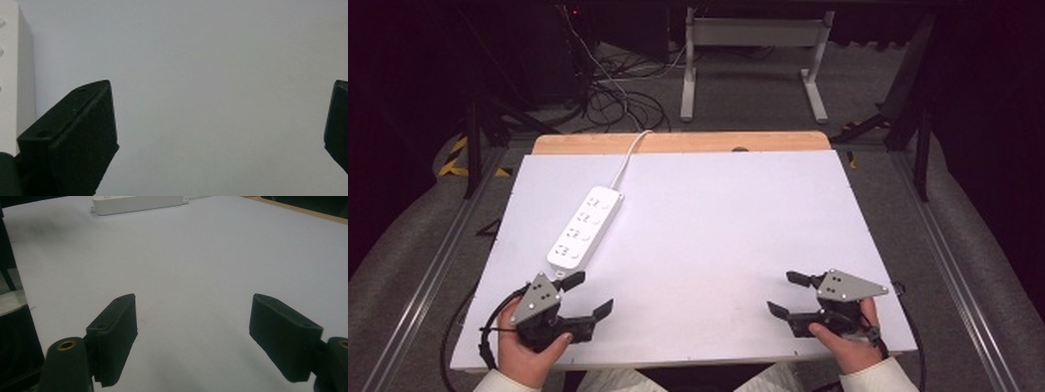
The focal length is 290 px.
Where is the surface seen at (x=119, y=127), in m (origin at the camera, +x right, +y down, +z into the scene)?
(-0.038, 0.021, 0.207)

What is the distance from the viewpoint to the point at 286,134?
19.9 centimetres

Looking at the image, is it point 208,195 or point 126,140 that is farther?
point 126,140

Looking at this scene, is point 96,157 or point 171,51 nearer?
point 96,157

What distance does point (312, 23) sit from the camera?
12.47 inches

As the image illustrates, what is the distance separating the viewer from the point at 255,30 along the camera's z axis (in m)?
0.305

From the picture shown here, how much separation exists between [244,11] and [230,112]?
0.561ft

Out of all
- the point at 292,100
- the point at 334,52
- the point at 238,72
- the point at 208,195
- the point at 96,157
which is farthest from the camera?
the point at 334,52

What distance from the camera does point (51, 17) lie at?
1.054 feet

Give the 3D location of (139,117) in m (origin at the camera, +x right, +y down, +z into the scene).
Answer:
(-0.025, 0.015, 0.213)

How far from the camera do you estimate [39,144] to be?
2.81 inches

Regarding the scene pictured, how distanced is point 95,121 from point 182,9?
27.0 centimetres

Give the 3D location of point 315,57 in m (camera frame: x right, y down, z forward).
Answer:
(0.136, -0.039, 0.268)

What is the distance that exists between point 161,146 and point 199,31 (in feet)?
0.502

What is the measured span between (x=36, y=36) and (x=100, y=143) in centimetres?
23.7

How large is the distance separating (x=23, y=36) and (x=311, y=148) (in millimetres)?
240

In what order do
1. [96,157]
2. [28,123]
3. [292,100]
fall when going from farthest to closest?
[292,100] > [28,123] > [96,157]

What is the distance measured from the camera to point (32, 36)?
11.54 inches

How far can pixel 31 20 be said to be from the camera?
31.5 centimetres

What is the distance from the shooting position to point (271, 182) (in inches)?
6.70

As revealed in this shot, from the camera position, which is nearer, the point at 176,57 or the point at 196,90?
the point at 196,90

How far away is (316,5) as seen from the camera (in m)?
0.350

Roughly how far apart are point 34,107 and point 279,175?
0.174m
